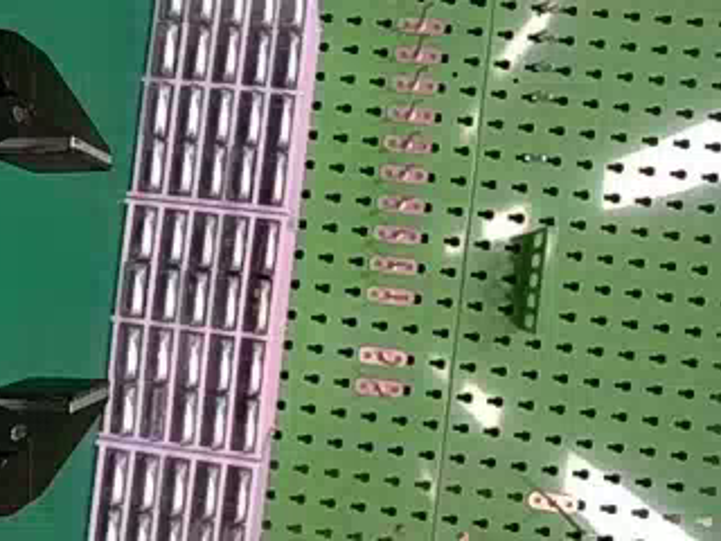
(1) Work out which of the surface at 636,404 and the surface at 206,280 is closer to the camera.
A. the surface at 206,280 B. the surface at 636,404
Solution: A
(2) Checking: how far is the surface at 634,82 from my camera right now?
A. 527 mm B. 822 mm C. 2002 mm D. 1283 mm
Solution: B
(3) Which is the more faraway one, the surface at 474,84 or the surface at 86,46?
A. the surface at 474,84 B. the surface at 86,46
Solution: A
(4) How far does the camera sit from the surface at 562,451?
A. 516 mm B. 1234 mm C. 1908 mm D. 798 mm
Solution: D
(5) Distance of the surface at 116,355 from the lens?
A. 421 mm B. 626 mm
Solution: B
